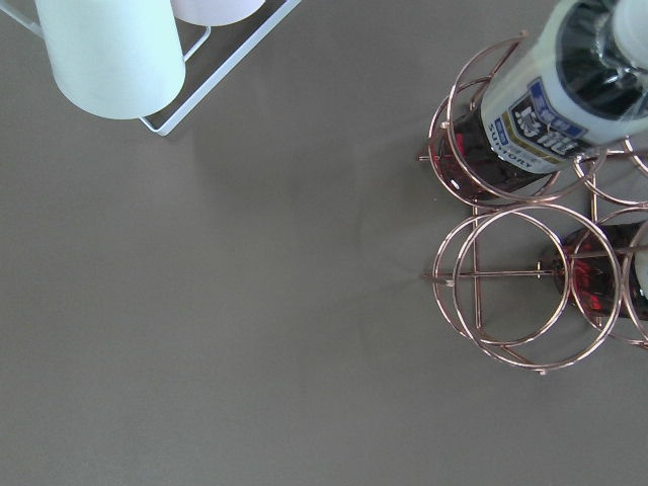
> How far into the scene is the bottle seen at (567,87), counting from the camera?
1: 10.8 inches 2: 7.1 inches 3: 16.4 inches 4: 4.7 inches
2
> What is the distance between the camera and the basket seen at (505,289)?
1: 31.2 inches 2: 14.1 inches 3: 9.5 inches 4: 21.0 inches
2
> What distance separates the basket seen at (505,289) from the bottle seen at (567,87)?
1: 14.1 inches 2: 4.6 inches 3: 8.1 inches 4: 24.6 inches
3
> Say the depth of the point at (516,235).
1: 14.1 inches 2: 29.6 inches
1
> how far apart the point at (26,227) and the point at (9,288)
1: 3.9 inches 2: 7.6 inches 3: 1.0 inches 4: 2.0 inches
4
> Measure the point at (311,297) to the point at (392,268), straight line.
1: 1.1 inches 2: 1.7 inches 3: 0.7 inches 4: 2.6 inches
4
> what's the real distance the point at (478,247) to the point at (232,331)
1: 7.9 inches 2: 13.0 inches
1
